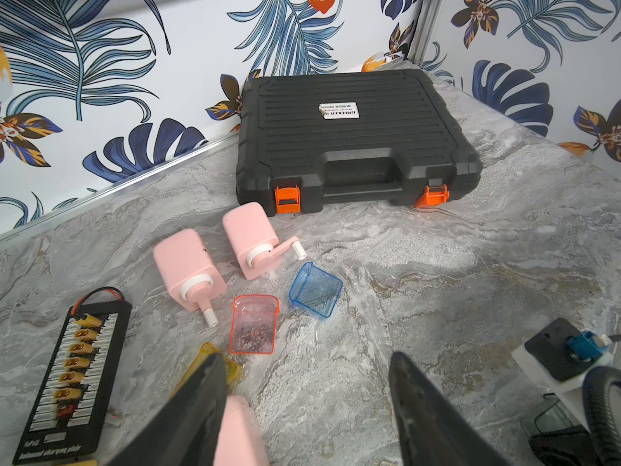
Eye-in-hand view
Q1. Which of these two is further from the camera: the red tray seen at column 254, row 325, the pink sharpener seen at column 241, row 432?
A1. The red tray

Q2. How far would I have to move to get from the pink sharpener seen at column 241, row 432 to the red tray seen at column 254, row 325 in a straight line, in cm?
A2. 12.5 cm

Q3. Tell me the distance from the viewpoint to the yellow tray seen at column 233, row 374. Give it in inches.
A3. 12.0 in

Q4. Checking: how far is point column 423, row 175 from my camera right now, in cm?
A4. 37.1 cm

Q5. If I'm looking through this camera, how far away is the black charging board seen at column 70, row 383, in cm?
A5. 28.5 cm

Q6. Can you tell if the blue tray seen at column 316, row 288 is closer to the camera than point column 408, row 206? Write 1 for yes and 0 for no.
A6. 1

